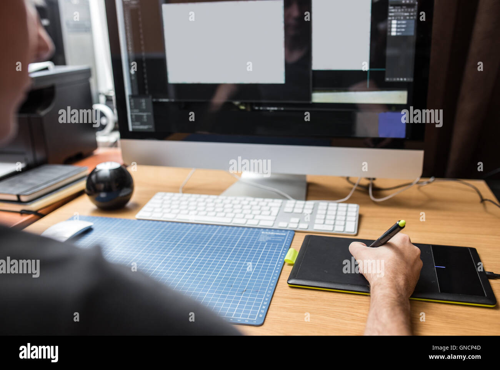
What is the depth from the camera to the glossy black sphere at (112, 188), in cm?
99.4
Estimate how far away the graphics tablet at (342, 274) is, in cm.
71.1
